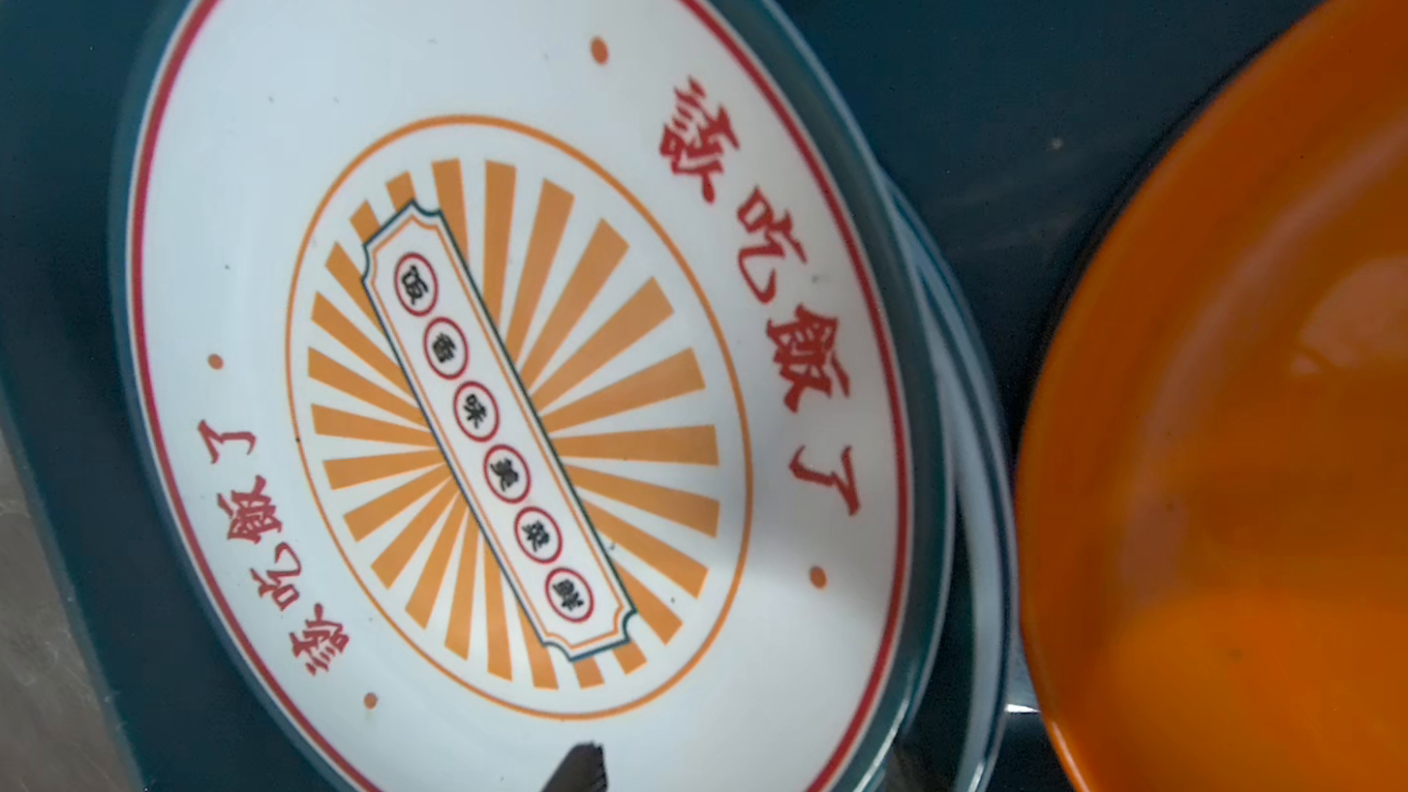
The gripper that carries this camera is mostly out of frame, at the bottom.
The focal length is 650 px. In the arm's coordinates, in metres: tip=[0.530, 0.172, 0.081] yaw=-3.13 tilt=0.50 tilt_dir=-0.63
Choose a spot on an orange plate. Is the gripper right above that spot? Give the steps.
Orange plate: pixel (1354, 502)
Spot straight below the gripper: (778, 702)
Error right in the image ≈ 0.079 m
Error up in the image ≈ 0.036 m
Image right, in the arm's axes = (cos(yaw), sin(yaw)) = (cos(-3.13), sin(-3.13)) = (-1.000, -0.012)
Image up, in the arm's axes = (-sin(yaw), cos(yaw)) = (0.012, -1.000)
Move = error right × image right + error up × image up = 0.079 × (-1.000, -0.012) + 0.036 × (0.012, -1.000) = (-0.079, -0.037) m
Target = tip + move = (0.530, 0.172) + (-0.079, -0.037) = (0.451, 0.135) m
Distance to move = √((-0.079)² + (-0.037)²) = 0.087 m
Lined up (within 0.02 m)? 0.087 ≥ 0.02, so no
